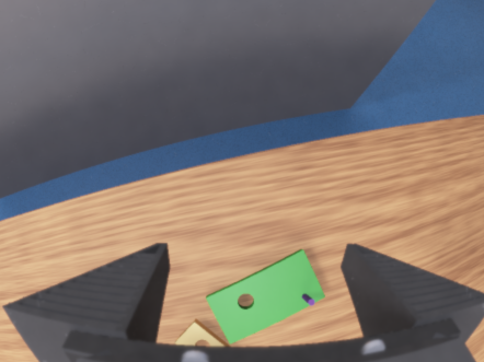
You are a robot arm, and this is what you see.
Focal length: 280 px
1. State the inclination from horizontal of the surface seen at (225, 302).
0 deg
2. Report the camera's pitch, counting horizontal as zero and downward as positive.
78 deg
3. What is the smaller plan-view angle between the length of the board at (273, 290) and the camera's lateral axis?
27 deg
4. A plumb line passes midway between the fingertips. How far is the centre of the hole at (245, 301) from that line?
63 millimeters
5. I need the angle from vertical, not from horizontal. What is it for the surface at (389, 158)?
90 deg
